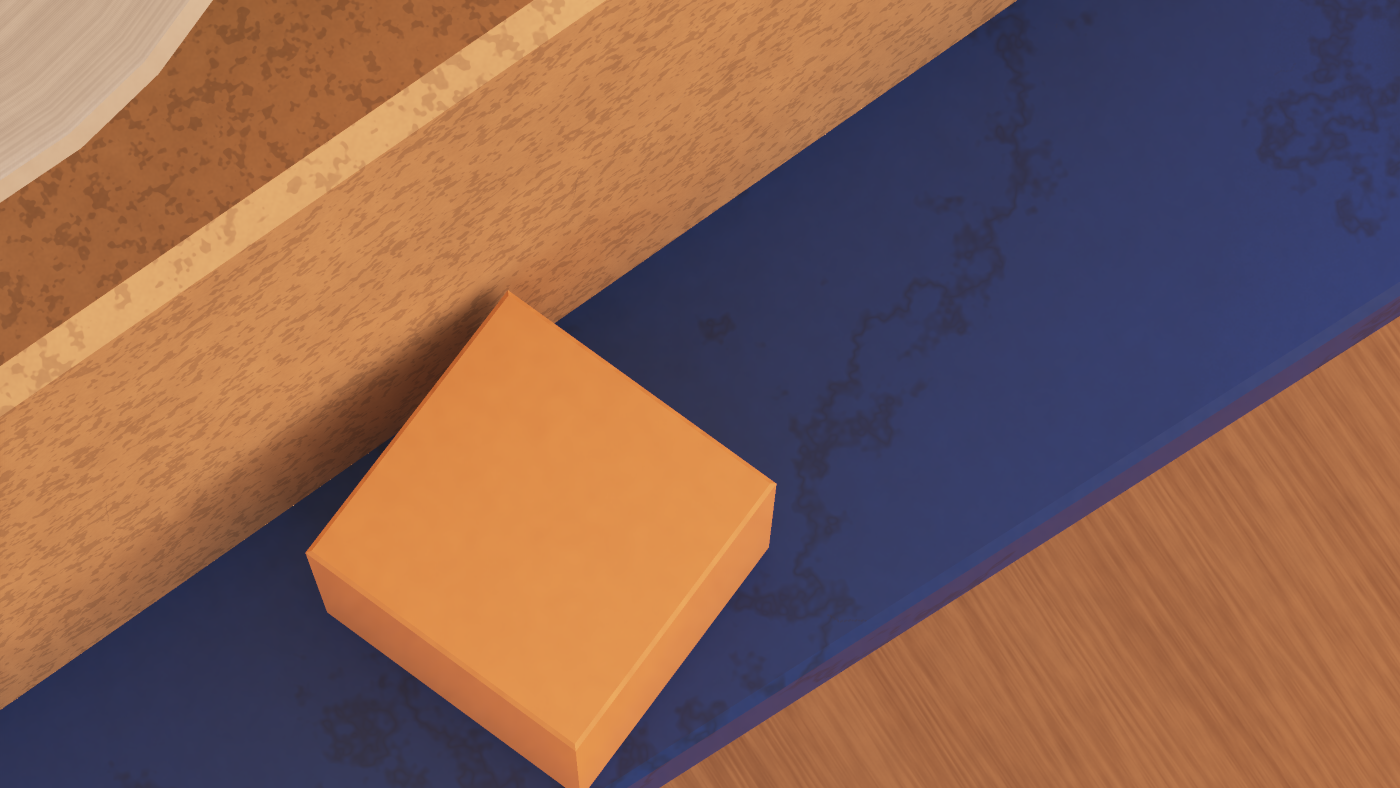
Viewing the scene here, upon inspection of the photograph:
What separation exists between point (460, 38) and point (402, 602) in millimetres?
130

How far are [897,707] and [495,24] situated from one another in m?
0.647

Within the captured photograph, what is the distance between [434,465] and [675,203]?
7.7 cm

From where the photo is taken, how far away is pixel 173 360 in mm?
739

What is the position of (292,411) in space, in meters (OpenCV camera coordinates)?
(-0.070, 0.003, 0.815)

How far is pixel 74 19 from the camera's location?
783mm

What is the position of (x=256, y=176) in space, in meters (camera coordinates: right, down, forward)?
(-0.082, -0.040, 0.887)

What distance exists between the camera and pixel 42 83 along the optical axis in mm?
777

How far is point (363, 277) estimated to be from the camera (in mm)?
769

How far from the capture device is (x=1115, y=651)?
151.5 centimetres

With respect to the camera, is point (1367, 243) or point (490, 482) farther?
point (1367, 243)

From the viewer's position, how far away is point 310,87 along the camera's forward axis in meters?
0.891

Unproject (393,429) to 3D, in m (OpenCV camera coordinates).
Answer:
(-0.056, 0.007, 0.875)

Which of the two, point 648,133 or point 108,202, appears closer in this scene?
point 648,133

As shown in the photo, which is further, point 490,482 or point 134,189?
point 134,189

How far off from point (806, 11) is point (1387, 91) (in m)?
0.144

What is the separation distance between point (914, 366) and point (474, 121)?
172 millimetres

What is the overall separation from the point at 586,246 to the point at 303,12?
8.4cm

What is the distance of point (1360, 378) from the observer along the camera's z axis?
1.536 meters

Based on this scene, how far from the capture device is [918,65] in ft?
2.931

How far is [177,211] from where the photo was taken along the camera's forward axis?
2.905 ft
